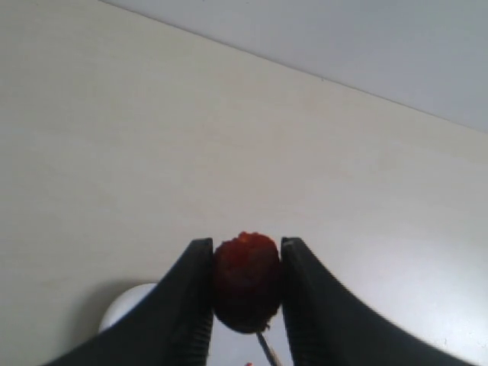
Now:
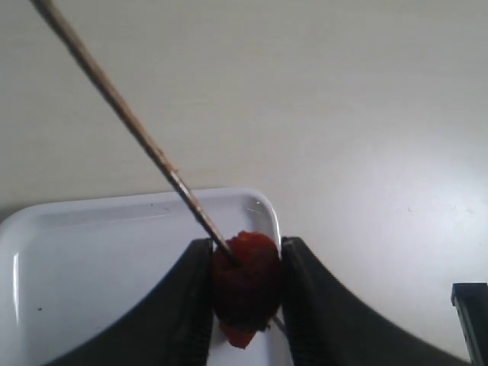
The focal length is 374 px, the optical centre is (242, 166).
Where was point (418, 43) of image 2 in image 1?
[466, 182]
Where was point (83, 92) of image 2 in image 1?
[198, 186]
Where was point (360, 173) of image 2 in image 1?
[407, 296]
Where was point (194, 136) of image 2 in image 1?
[276, 237]
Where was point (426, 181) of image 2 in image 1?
[463, 314]
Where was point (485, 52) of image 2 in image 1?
out of view
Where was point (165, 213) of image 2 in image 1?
hidden
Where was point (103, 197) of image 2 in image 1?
hidden
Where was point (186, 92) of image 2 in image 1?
[275, 197]
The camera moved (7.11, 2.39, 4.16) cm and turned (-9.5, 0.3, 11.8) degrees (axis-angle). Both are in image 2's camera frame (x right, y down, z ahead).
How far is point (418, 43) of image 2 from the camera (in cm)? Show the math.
Match in image 1: (466, 182)
Lens distortion: small
Without the rotation = (466, 182) rotated by (9.5, -0.3, -11.8) degrees = (459, 73)
Parallax in x = 459 − 418 = 41 px
Pixels from centre = 459 − 242 = 217 px
Depth = (focal length × move right − pixels from centre × move ahead) ÷ parallax = (374 × 7.11 − 217 × 4.16) ÷ 41 = (2659.14 − 902.72) ÷ 41 = 1756.42 ÷ 41 = 42.8 cm
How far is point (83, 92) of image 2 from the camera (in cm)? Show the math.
Match in image 1: (198, 186)
Lens distortion: small
Without the rotation = (198, 186) rotated by (9.5, -0.3, -11.8) degrees = (195, 133)
Parallax in x = 195 − 83 = 112 px
Pixels from centre = 195 − 242 = -47 px
Depth = (focal length × move right − pixels from centre × move ahead) ÷ parallax = (374 × 7.11 − (-47) × 4.16) ÷ 112 = (2659.14 − (-195.52)) ÷ 112 = 2854.66 ÷ 112 = 25.5 cm
